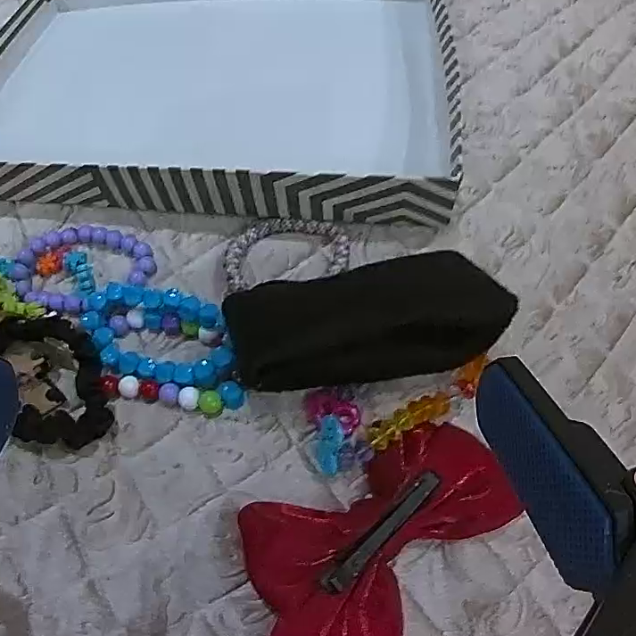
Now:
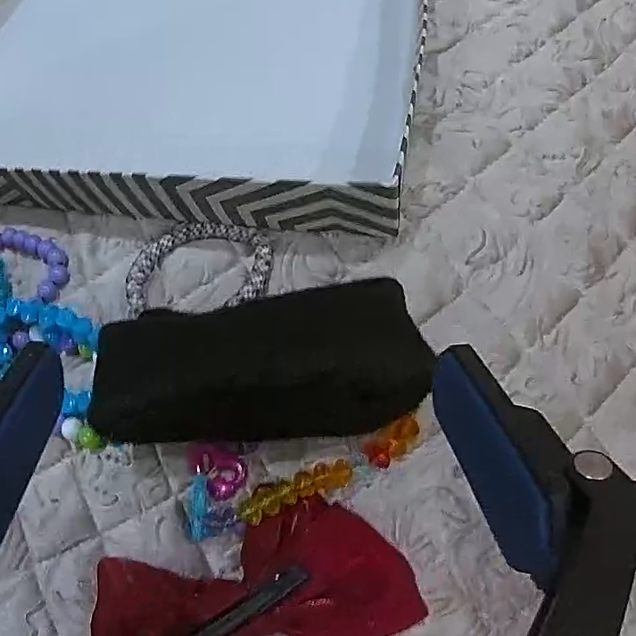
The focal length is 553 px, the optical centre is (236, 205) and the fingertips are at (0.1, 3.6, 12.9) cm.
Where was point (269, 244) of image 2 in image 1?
[345, 233]
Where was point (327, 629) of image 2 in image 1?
[458, 526]
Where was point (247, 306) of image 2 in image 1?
[348, 274]
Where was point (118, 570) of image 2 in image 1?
[263, 513]
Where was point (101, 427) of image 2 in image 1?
[246, 384]
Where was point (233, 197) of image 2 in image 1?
[322, 192]
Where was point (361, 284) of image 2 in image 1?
[434, 254]
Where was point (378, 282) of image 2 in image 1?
[446, 253]
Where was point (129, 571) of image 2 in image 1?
[275, 511]
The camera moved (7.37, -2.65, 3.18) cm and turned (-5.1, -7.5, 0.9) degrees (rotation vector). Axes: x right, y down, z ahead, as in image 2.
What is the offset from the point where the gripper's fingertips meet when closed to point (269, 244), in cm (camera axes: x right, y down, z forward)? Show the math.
Same point in image 1: (345, 233)
Lens distortion: small
Without the rotation = (345, 233) rotated by (5.1, 7.5, -0.9) degrees = (423, 181)
Shift in x = 423 − 269 = 154 px
Pixels from centre = 423 − 236 = 187 px
Depth = (focal length × move right − pixels from centre × move ahead) / shift = (553 × 7.37 − 187 × 3.18) / 154 = (4075.61 − 594.66) / 154 = 3480.95 / 154 = 22.6 cm
Right of the camera = (x − centre x) × depth / focal length = (269 − 236) × 22.6 / 553 = 1.3 cm
Down from the camera = (y − centre y) × depth / focal length = (244 − 205) × 22.6 / 553 = 1.6 cm
Offset = (right, down, depth) − fingertips = (1.3, 1.6, 22.6) − (0.1, 3.6, 12.9) = (1.2, -2.0, 9.7) cm
Between the fingers? no
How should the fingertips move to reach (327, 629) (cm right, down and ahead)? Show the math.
Same point in image 1: (458, 526)
Lens distortion: too large to triangulate
Depth by eye ≈ 12.3 cm
Right of the camera ≈ 2.6 cm
Down from the camera ≈ 12.2 cm
Offset = (right, down, depth) − fingertips = (2.6, 12.2, 12.3) − (0.1, 3.6, 12.9) = (2.5, 8.6, -0.6) cm
Between the fingers? no
